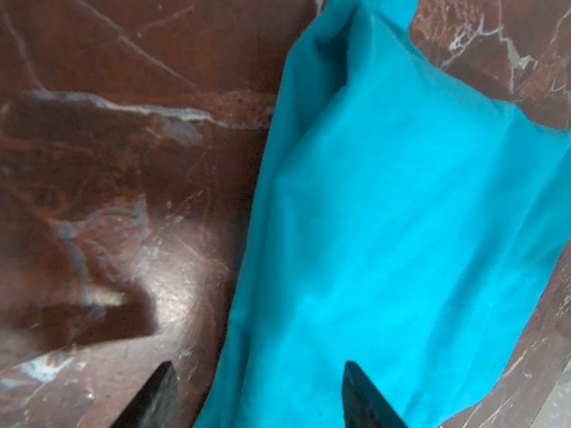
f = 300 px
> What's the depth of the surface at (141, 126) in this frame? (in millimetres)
The surface at (141, 126) sits about 77 millimetres away.
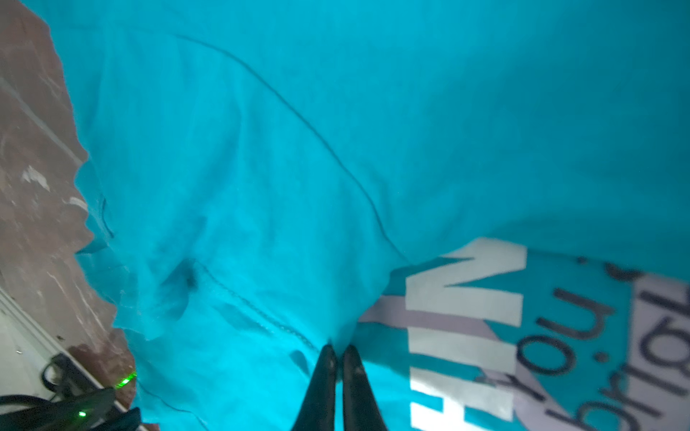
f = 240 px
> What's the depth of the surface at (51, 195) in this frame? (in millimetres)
The surface at (51, 195) sits about 195 millimetres away.
